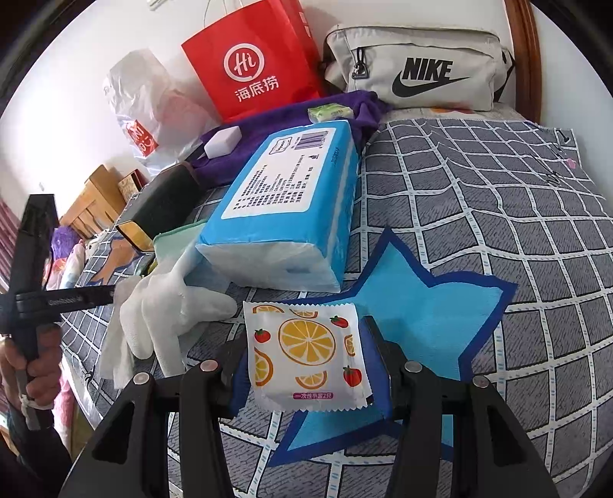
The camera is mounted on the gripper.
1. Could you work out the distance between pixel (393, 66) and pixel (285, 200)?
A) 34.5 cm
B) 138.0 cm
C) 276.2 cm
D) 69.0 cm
A)
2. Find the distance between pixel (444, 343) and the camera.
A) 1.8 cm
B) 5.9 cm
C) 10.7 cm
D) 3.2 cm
C)
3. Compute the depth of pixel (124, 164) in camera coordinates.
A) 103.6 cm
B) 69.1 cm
B)
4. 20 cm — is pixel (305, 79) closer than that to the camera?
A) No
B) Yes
A)
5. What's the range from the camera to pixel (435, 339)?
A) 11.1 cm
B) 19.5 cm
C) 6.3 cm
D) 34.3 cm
A)
